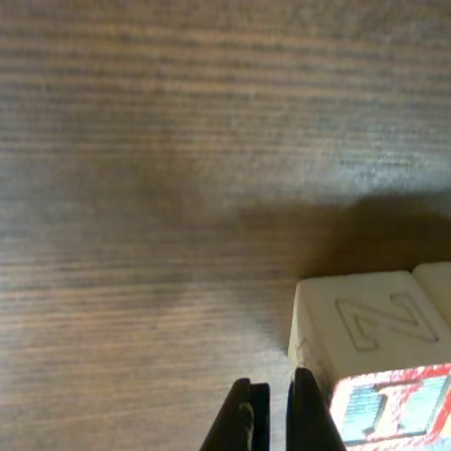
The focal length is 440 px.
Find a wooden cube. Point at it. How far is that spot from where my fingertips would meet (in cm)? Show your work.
Where the fingertips would meet: pixel (257, 401), depth ~ 9.5 cm
Wooden cube: pixel (379, 351), depth ~ 9.0 cm
Ahead = object depth - fingertip depth = 9.0 - 9.5 = -0.5 cm
Right of the fingertips ~ 2.5 cm
Down from the fingertips ~ -1.2 cm
Straight-line distance = sqrt(ahead**2 + right**2 + down**2) = sqrt((-0.5)**2 + 2.5**2 + (-1.2)**2) = 2.8 cm
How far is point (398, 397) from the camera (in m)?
0.09
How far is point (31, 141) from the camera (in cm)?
7.9
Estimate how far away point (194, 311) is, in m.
0.11
